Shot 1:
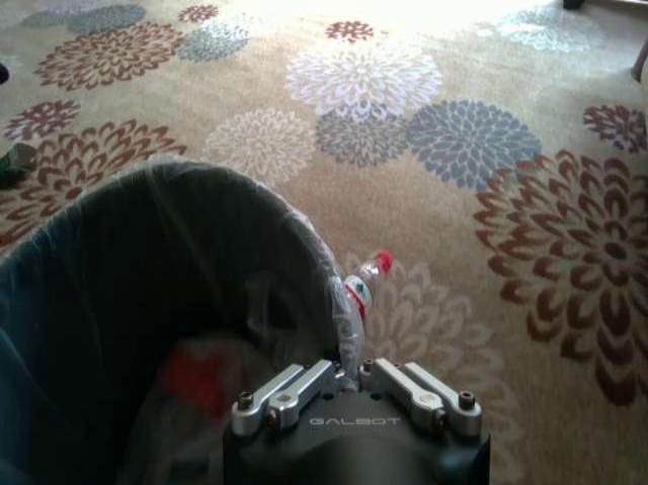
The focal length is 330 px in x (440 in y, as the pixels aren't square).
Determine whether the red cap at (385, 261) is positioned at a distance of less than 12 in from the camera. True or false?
False.
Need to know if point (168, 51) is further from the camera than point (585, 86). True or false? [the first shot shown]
True.
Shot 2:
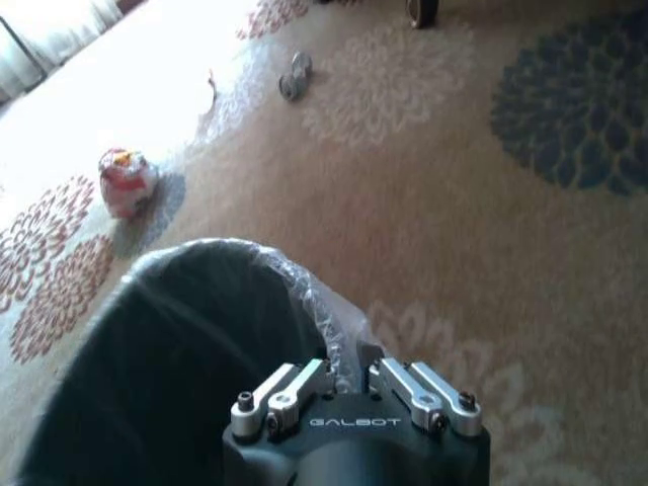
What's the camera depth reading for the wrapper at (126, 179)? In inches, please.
35.3
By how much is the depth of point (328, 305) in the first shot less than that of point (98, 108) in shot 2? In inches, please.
59.9
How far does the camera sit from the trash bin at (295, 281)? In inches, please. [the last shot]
8.7
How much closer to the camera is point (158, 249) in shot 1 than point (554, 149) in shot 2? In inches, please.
10.7
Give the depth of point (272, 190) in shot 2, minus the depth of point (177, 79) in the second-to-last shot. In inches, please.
-18.5
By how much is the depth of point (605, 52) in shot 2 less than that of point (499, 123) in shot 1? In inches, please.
15.6
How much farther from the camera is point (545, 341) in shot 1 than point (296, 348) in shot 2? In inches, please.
12.7
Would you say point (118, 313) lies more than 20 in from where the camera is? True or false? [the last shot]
False.
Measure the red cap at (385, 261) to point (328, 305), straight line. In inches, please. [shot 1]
18.0
